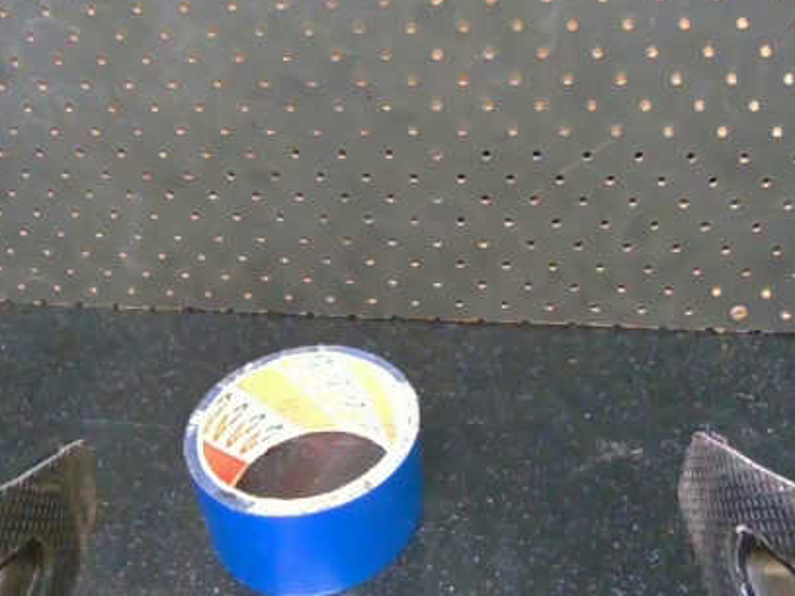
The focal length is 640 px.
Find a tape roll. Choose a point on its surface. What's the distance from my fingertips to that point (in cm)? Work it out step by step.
Where the fingertips would meet: pixel (391, 447), depth ≈ 9.9 cm
Tape roll: pixel (303, 452), depth ≈ 29.9 cm
Ahead = object depth − fingertip depth = 29.9 − 9.9 = 20.0 cm
Right of the fingertips ≈ -4.0 cm
Down from the fingertips ≈ 6.4 cm
Total distance = √(ahead² + right² + down²) = √(20.0² + (-4.0)² + 6.4²) = 21.4 cm
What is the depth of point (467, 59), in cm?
31.9
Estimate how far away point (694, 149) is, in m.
0.321
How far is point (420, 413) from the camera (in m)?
0.320
